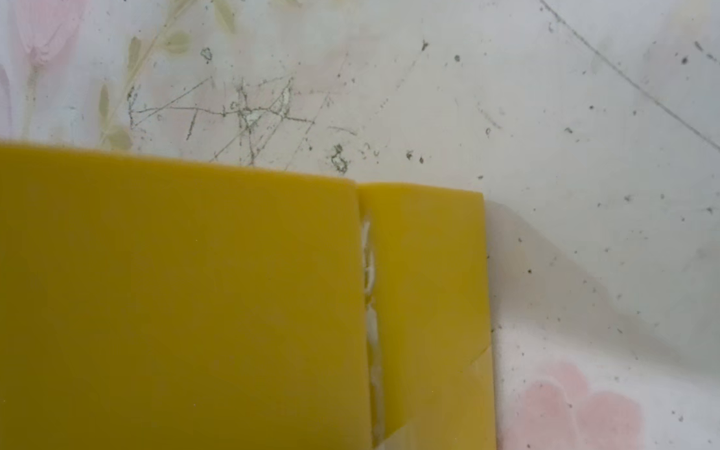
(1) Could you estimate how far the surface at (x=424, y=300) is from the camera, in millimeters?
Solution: 128 mm
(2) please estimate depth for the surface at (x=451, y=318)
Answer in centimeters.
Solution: 14.1 cm
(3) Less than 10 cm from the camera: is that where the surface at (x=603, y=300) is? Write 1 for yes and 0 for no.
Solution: 0
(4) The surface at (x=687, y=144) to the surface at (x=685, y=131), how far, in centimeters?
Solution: 0.4 cm
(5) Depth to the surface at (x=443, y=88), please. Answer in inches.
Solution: 7.0 in
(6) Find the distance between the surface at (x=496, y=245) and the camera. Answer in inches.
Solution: 6.4 in
